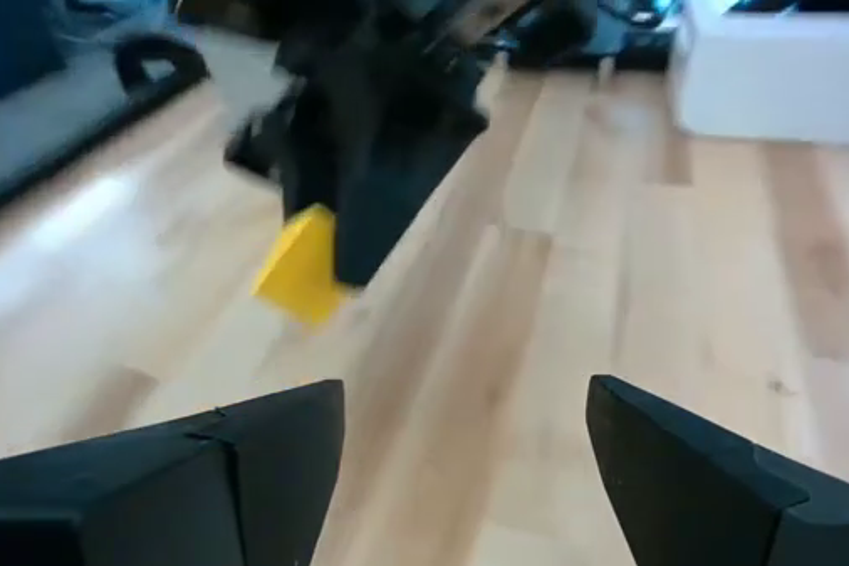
Can you tell how far the yellow block is from the camera?
A: 29.0 centimeters
B: 41.9 centimeters
C: 13.8 centimeters
D: 20.0 centimeters
=> D
Give me the side offset to the yellow block, measured from the fingertips.
A: 5.3 centimeters to the left
B: 5.3 centimeters to the right
=> A
